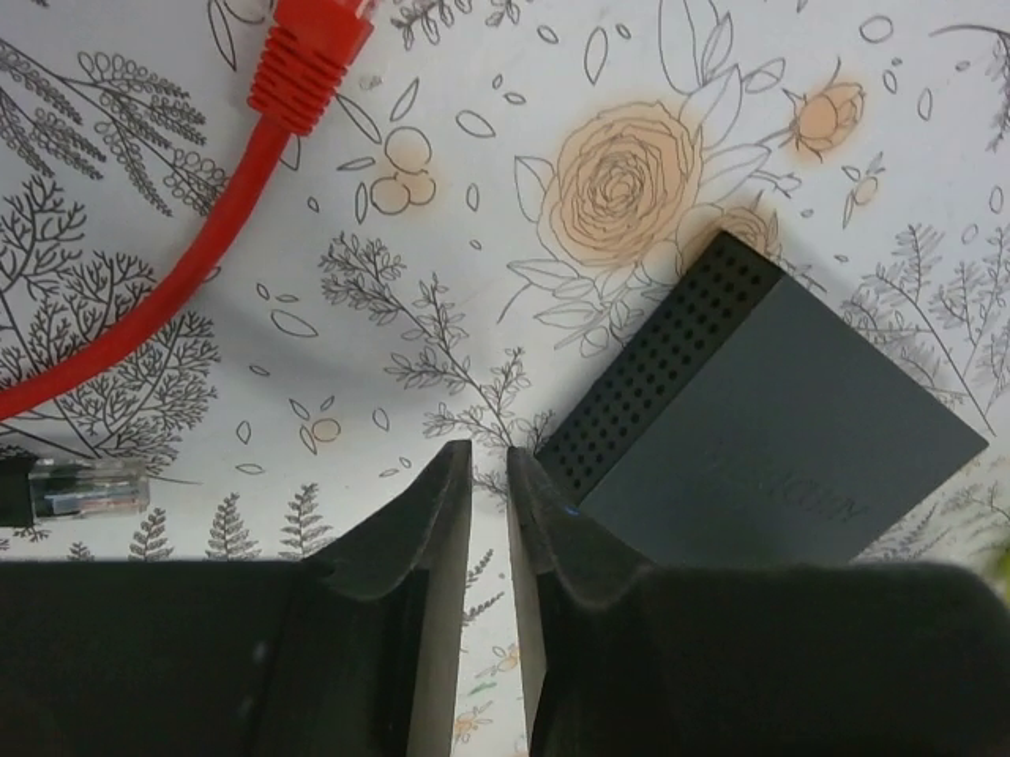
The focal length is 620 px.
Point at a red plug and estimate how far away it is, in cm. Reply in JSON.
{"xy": [317, 38], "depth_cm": 9.6}
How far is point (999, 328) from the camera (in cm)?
23.1
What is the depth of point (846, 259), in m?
0.181
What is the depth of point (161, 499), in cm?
15.2
